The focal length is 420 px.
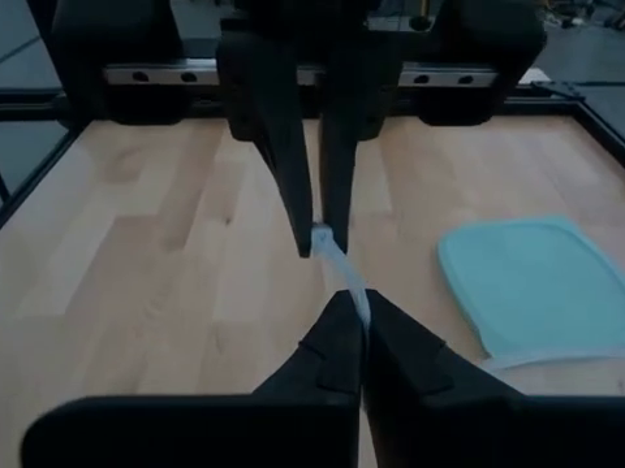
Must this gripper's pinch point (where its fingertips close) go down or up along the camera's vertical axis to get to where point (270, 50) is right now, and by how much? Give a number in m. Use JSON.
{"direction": "up", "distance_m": 0.088}

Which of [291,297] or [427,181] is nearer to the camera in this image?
[291,297]

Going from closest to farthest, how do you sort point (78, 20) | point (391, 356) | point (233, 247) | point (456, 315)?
point (391, 356) < point (78, 20) < point (456, 315) < point (233, 247)

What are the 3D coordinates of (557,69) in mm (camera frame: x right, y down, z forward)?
(1656, -1112, 2819)

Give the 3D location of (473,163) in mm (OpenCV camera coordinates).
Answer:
(205, -90, 537)

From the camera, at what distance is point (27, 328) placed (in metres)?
0.353

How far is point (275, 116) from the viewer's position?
0.530 feet

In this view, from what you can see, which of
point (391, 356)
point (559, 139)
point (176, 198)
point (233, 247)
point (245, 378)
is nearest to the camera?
point (391, 356)

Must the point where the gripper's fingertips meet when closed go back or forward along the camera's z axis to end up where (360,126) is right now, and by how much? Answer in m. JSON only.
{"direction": "forward", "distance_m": 0.056}

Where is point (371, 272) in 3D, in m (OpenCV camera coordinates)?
(0.055, 0.036, 0.396)

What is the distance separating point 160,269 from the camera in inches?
15.82

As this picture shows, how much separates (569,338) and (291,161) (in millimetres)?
294

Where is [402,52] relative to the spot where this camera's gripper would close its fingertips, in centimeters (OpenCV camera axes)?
(2.5, -9.3, 6.2)

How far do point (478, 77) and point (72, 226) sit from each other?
42.8 centimetres

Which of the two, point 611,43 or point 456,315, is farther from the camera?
point 611,43

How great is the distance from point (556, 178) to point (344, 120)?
44.9cm

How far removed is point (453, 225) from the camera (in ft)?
1.464

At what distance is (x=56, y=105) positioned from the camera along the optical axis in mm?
624

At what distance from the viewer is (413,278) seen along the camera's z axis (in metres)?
0.389

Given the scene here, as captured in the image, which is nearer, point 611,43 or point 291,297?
point 291,297

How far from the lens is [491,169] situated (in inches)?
20.70

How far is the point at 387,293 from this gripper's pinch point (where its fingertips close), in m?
0.276

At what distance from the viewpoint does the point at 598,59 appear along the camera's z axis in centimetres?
296.1

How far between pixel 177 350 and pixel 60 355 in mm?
92

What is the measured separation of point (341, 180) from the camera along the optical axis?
16.0 centimetres

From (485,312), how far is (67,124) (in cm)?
62.1

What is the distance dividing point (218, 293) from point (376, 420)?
1.026 feet
